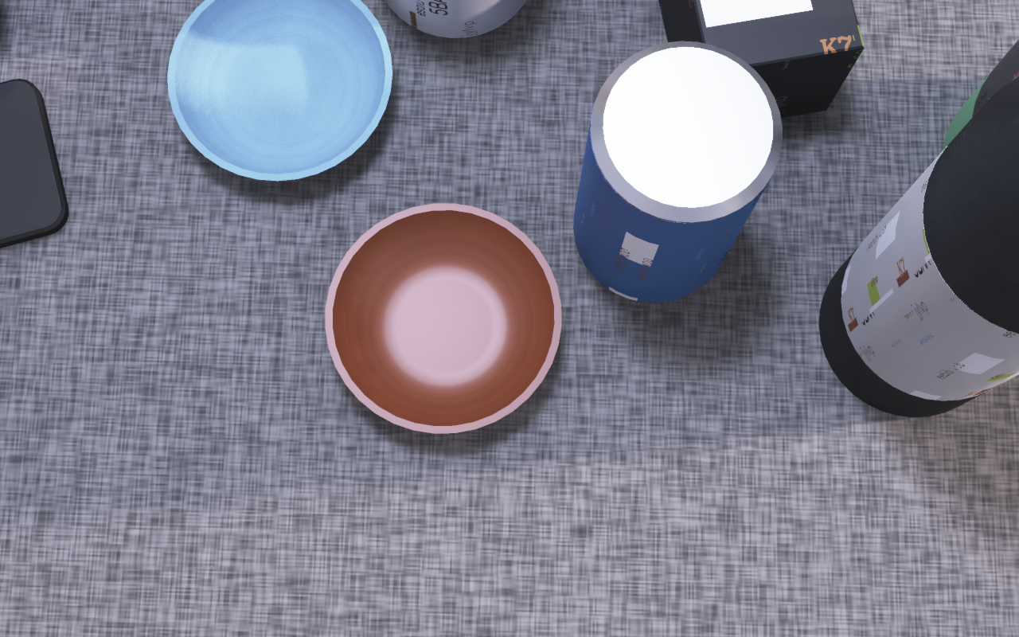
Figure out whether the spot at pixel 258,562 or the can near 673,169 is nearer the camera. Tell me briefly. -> That's the can near 673,169.
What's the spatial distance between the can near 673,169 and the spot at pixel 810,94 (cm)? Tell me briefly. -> The distance is about 13.8 cm.
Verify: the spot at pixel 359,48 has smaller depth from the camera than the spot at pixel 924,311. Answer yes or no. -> No
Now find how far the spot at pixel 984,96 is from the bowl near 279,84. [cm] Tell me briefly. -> About 29.1 cm apart.
